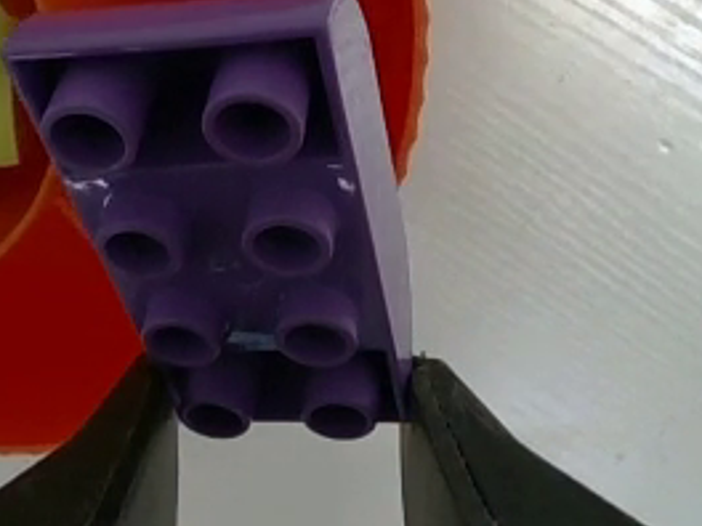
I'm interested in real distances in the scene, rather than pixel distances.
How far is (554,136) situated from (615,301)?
4.6cm

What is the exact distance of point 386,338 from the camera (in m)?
0.122

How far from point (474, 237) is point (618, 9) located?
6.4 cm

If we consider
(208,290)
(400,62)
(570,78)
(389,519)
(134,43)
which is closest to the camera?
(134,43)

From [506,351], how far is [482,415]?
159mm

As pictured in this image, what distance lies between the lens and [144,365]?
0.134 metres

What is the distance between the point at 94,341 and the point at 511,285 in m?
0.111

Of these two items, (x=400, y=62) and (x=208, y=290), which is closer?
(x=208, y=290)

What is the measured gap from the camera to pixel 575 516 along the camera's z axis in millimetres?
88

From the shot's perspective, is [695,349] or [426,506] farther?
[695,349]

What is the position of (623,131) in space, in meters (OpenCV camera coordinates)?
(0.063, -0.031, 0.245)

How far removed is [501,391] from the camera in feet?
0.910

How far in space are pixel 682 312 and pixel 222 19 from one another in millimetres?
199

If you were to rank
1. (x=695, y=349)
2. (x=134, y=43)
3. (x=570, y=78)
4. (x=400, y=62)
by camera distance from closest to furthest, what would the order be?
(x=134, y=43) < (x=400, y=62) < (x=570, y=78) < (x=695, y=349)

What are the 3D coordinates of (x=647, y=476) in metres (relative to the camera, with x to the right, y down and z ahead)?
(0.079, 0.057, 0.286)

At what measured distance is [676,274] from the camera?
10.23 inches

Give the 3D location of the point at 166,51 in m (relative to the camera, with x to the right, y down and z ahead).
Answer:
(-0.017, -0.020, 0.097)

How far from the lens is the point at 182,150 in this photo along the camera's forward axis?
0.102 m

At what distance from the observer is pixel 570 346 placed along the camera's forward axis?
0.271 m

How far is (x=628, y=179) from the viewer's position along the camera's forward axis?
25.0cm

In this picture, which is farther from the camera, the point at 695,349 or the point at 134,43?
the point at 695,349

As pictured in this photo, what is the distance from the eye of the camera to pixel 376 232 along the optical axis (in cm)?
11.1
